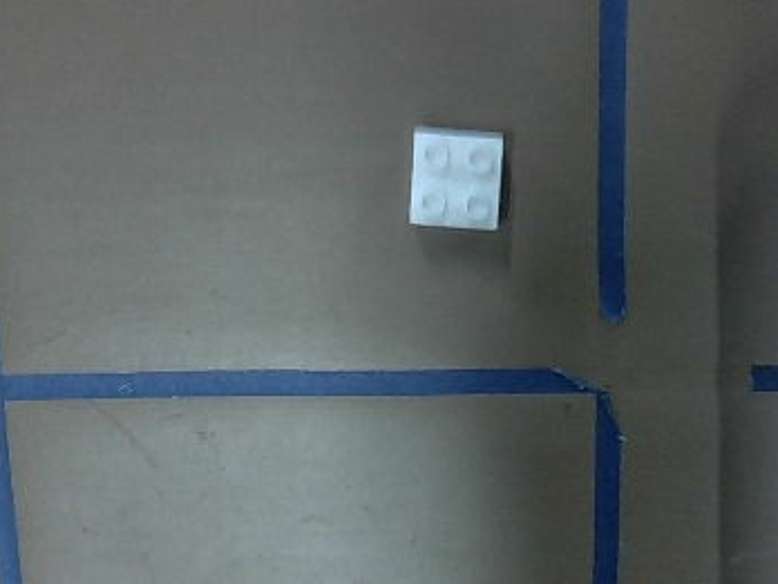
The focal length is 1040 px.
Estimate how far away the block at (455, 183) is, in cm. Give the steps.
True size ≈ 3.4 cm
Edges: (453, 226), (459, 130)
Apparent size = √((459 - 453)² + (226 - 130)²) = 96 px
Depth = focal length × true size / apparent size = 1040 × 3.4 / 96 = 36.8 cm
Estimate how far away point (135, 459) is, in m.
0.41
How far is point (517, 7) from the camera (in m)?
0.38
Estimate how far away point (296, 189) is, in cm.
38.9
